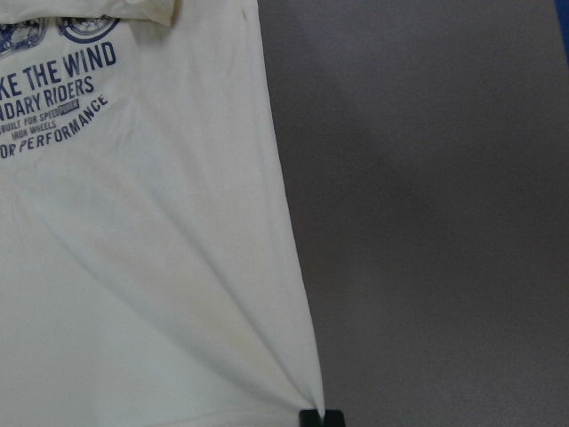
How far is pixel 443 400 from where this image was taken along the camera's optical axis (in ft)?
0.937

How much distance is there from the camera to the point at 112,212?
30.1 cm

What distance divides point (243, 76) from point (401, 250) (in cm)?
16.6

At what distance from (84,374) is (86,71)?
0.224 meters

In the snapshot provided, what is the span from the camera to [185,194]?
293 millimetres

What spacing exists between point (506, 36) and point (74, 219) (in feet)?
1.087

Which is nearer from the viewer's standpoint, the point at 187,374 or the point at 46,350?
the point at 187,374

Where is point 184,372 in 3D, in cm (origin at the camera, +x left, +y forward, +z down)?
(6.6, 26.9, 10.5)

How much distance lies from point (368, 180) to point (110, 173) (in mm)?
187

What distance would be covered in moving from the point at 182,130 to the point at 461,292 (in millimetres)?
227

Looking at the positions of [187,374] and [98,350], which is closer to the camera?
[187,374]

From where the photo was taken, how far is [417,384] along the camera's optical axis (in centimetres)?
28.7

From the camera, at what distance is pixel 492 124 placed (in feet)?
0.917

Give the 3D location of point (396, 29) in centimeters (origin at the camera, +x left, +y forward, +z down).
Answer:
(-7.7, 28.6, -12.7)

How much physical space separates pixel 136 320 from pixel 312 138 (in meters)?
0.180

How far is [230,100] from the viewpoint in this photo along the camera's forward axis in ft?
0.967

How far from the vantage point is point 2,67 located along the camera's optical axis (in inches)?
12.36

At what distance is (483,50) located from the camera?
0.280m

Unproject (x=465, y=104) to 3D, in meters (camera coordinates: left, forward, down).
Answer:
(-0.123, 0.281, -0.074)

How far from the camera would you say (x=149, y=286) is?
288 mm
